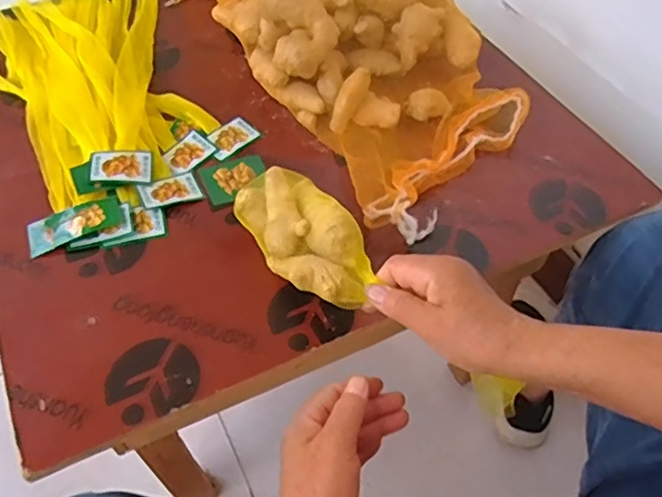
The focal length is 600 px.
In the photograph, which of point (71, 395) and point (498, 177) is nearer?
point (71, 395)

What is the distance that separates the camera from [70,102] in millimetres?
616

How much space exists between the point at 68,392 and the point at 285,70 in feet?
1.206

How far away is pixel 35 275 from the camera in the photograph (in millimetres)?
521

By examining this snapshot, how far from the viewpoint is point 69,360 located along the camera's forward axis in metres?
0.474

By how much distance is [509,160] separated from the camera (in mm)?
611

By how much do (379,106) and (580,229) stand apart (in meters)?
0.229

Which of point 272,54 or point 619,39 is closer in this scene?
point 272,54

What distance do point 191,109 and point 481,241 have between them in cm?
32.8

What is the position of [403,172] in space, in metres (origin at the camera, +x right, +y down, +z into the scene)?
(0.068, -0.071, 0.564)

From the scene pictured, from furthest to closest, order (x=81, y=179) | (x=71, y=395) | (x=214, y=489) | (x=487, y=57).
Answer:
(x=214, y=489) > (x=487, y=57) > (x=81, y=179) > (x=71, y=395)

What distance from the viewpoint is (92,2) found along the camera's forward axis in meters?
0.761

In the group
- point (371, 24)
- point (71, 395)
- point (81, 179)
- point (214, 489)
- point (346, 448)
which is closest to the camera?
point (346, 448)

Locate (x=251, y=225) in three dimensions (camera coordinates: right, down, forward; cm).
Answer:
(-6.8, -2.0, 51.2)

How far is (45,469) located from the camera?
422mm

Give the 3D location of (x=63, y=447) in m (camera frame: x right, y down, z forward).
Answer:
(-0.191, 0.142, 0.431)

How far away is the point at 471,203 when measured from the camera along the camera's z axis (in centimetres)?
57.3

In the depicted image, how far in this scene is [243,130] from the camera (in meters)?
0.633

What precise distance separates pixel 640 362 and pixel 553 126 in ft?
1.113

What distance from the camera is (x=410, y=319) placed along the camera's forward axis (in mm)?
415

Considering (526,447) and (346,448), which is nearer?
(346,448)

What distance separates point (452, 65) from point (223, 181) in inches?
11.75

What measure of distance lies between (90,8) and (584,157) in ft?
1.994
